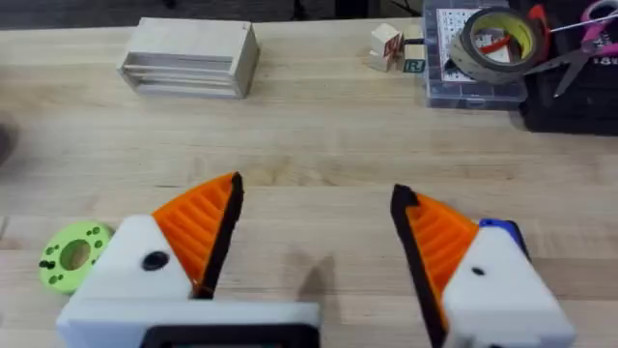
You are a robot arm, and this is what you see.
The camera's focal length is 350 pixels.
Let me know the depth of the point at (508, 188). Give it in mm. -> Roughly 453mm.
Which is closer: the point at (570, 292), the point at (594, 30)? -> The point at (570, 292).
I'm trying to tell which is farther from the camera, the point at (236, 310) or the point at (496, 163). -> The point at (496, 163).
Depth of the point at (202, 273) from the viewer (mm)? -> Roughly 143mm.
Checking: how far is the point at (236, 310) from the point at (570, 292) (mm)? -> Roughly 428mm.
